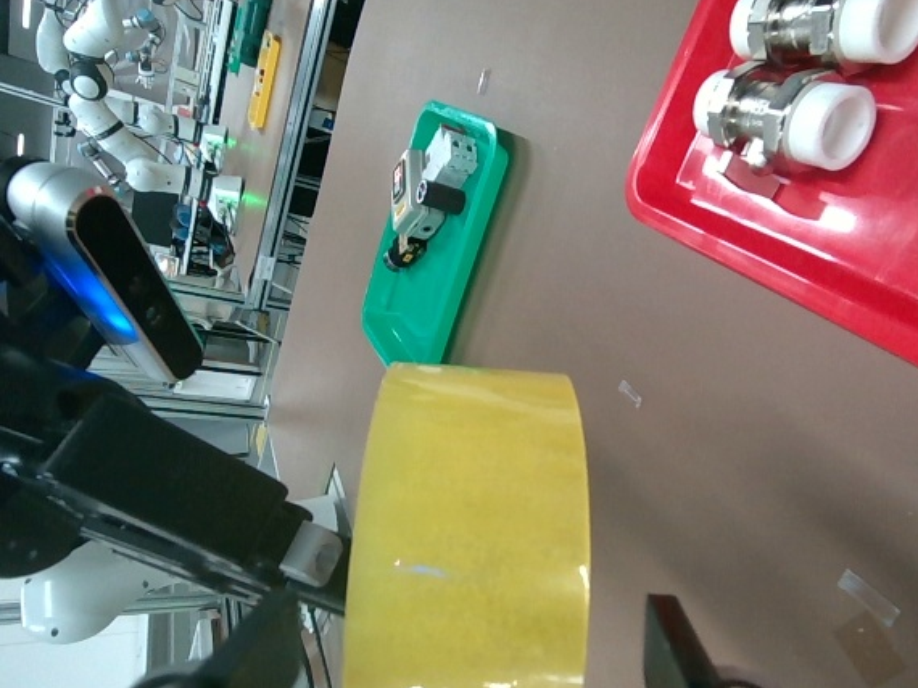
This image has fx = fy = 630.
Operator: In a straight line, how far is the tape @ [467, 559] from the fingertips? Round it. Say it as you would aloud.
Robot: two centimetres
